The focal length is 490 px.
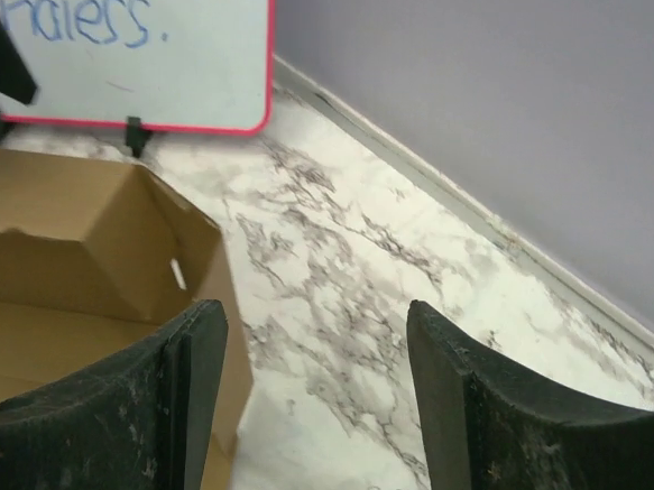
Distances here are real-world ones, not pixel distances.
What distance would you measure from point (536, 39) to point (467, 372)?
0.365 metres

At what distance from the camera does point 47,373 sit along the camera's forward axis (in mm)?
372

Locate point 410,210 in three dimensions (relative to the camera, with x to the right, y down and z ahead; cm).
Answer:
(8.4, -3.5, 49.2)

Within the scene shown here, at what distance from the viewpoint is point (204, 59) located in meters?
0.488

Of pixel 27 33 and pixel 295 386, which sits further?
pixel 27 33

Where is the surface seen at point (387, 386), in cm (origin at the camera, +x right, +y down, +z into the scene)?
(4.8, 11.2, 38.3)

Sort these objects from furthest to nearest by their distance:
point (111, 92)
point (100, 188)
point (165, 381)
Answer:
point (111, 92) → point (100, 188) → point (165, 381)

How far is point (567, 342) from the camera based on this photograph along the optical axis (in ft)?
1.355

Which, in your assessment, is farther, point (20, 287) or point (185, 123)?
point (185, 123)

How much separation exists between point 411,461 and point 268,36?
403 millimetres

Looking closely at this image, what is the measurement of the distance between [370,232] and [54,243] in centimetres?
30.3

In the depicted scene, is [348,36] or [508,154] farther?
[348,36]

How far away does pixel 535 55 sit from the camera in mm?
380

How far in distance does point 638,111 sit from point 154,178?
13.05 inches

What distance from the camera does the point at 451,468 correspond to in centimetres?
9.0

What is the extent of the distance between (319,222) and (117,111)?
240mm

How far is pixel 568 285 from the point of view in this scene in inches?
17.63

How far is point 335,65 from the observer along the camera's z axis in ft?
1.873

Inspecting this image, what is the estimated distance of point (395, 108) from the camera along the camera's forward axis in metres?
0.536

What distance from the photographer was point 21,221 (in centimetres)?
22.2

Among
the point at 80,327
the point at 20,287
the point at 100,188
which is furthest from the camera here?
the point at 80,327

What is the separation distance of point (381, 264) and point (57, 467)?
40.2 centimetres

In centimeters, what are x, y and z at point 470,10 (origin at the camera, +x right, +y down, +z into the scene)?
(11.9, -19.4, 40.1)
